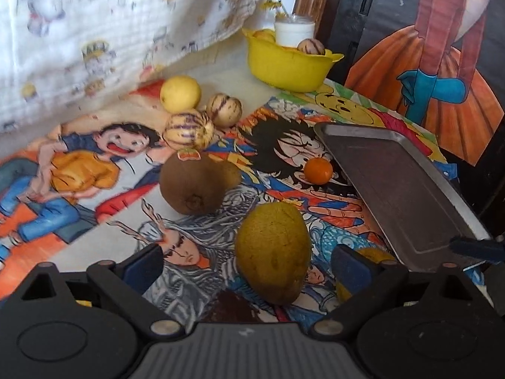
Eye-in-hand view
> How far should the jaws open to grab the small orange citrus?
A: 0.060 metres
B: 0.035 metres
B: 0.035 metres
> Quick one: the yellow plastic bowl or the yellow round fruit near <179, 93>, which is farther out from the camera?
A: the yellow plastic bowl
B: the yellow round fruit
A: the yellow plastic bowl
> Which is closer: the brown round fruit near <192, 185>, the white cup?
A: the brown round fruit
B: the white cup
A: the brown round fruit
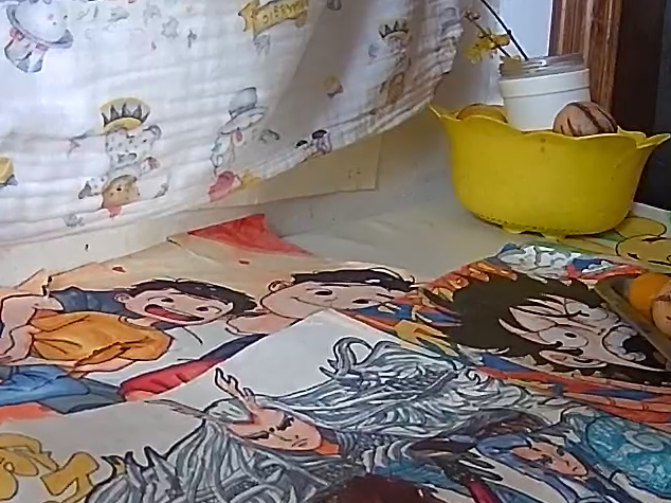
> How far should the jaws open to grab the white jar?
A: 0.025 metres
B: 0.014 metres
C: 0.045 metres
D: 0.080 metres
D: 0.080 metres
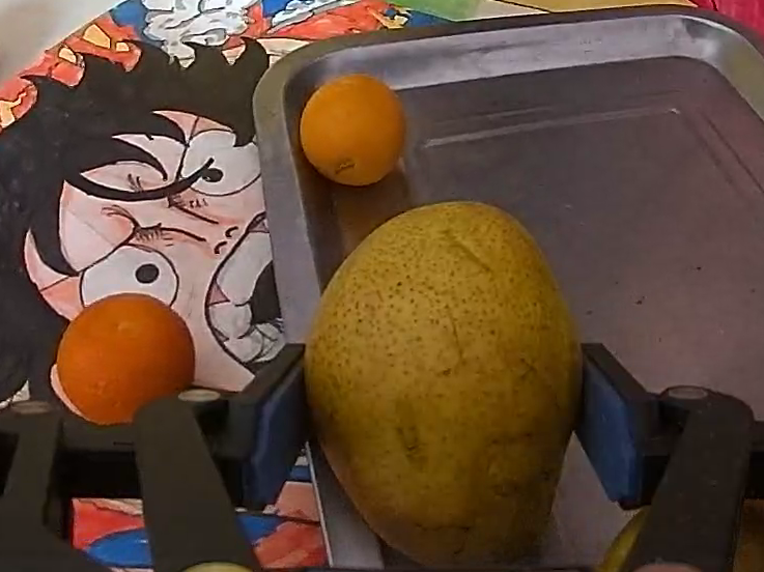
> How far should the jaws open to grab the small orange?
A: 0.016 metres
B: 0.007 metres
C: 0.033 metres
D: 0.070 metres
C: 0.033 metres
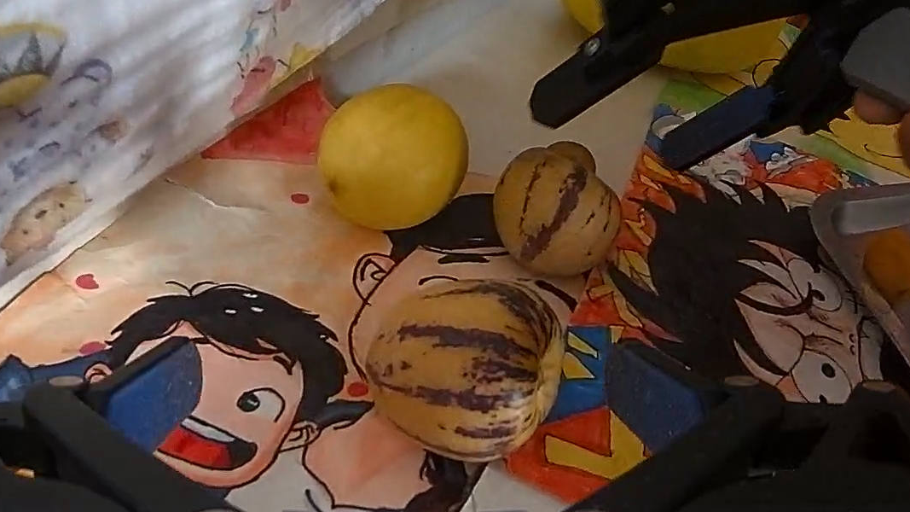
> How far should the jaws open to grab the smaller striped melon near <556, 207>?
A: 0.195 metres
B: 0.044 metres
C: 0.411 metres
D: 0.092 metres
B: 0.044 metres
